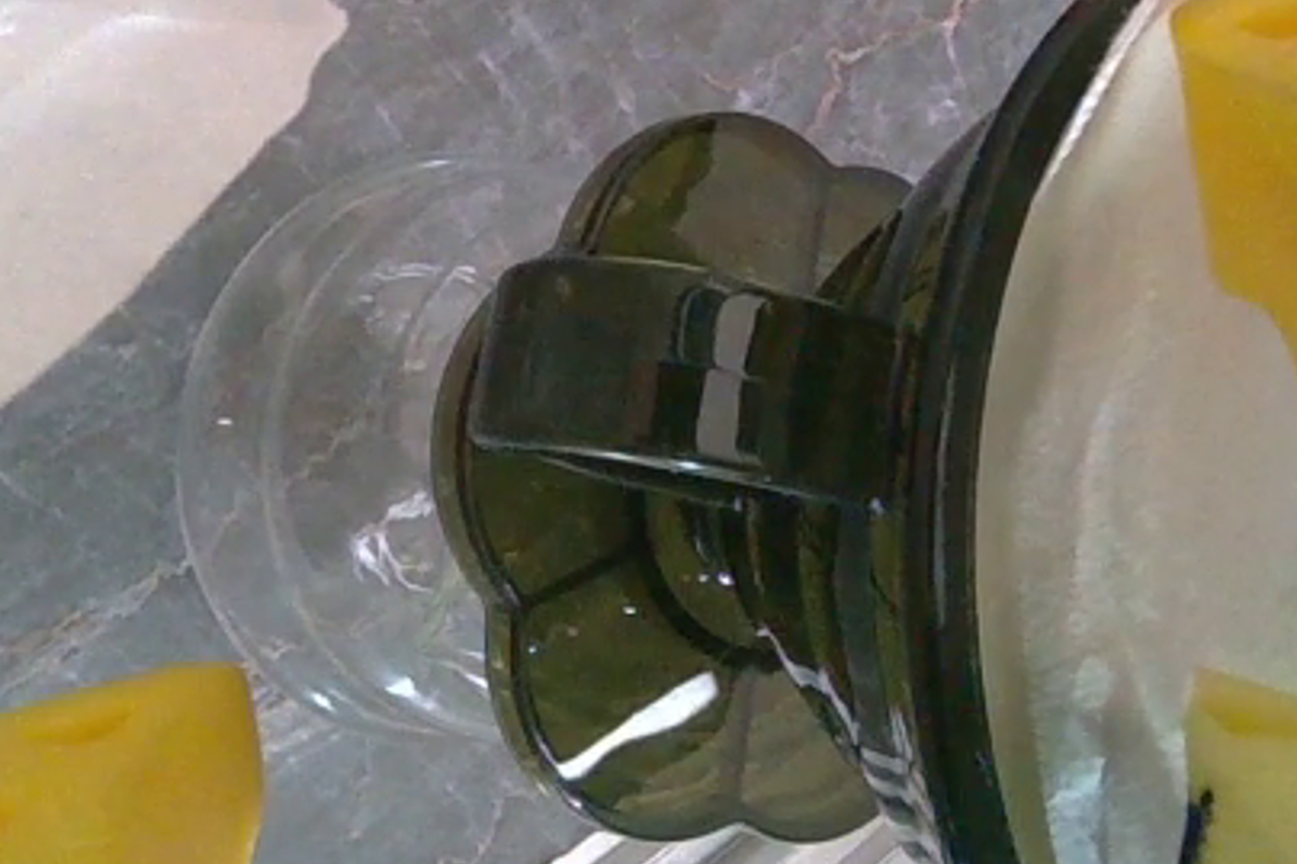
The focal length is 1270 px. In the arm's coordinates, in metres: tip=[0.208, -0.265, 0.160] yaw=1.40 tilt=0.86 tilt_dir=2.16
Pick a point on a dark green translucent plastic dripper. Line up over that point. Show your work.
Dark green translucent plastic dripper: pixel (691, 541)
Spot straight below the gripper: (89, 540)
Offset right in the image ~ 0.042 m
Offset up in the image ~ 0.005 m
Image right, in the arm's axes = (cos(yaw), sin(yaw)) = (cos(1.40), sin(1.40)) = (0.170, 0.985)
Image up, in the arm's axes = (-sin(yaw), cos(yaw)) = (-0.985, 0.170)
Move = offset right * image right + offset up * image up = 0.042 * (0.170, 0.985) + 0.005 * (-0.985, 0.170) = (0.002, 0.042) m
Target = tip + move = (0.208, -0.265) + (0.002, 0.042) = (0.210, -0.223) m
Distance to move = sqrt(0.002**2 + 0.042**2) = 0.042 m
Lined up already (within 0.02 m)? 0.042 >= 0.02, so no
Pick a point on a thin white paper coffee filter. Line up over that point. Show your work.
Thin white paper coffee filter: pixel (1134, 448)
Spot straight below the gripper: (89, 540)
Offset right in the image ~ 0.018 m
Offset up in the image ~ 0.020 m
Image right, in the arm's axes = (cos(yaw), sin(yaw)) = (cos(1.40), sin(1.40)) = (0.170, 0.985)
Image up, in the arm's axes = (-sin(yaw), cos(yaw)) = (-0.985, 0.170)
Move = offset right * image right + offset up * image up = 0.018 * (0.170, 0.985) + 0.020 * (-0.985, 0.170) = (-0.017, 0.021) m
Target = tip + move = (0.208, -0.265) + (-0.017, 0.021) = (0.191, -0.244) m
Distance to move = sqrt((-0.017)**2 + 0.021**2) = 0.027 m
Lined up already (within 0.02 m)? 0.027 >= 0.02, so no
